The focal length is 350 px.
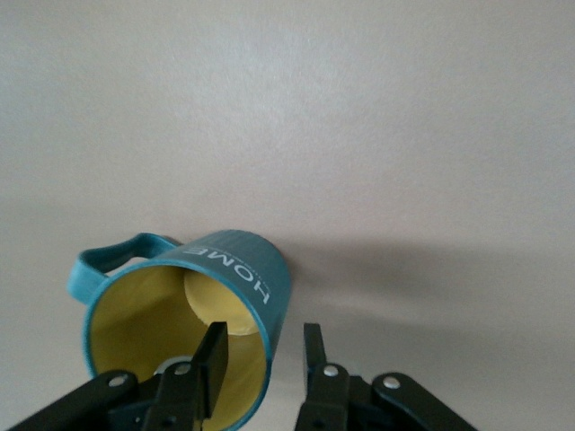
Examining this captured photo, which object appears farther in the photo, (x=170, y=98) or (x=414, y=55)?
(x=170, y=98)

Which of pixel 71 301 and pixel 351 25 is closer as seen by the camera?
pixel 351 25

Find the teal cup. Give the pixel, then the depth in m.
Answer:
[243,278], 0.155 m

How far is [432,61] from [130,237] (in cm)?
22.8

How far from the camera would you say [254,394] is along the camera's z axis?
0.153 m

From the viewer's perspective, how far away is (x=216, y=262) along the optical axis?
0.509ft

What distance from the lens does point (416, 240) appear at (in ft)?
0.722

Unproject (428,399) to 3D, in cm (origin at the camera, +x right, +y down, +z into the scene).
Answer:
(4.0, 5.3, 10.0)

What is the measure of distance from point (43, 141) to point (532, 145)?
321mm

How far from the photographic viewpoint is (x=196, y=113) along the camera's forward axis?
0.746ft

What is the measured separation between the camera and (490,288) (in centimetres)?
21.8

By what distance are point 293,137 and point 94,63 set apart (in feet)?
0.473

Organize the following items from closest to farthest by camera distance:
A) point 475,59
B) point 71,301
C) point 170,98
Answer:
point 475,59 < point 170,98 < point 71,301

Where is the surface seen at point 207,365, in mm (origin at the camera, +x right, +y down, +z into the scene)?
(-30, 54, 125)

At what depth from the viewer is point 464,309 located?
221mm

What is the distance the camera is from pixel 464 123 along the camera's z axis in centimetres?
20.8

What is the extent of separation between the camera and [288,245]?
230mm

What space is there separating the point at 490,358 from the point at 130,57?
30.8cm
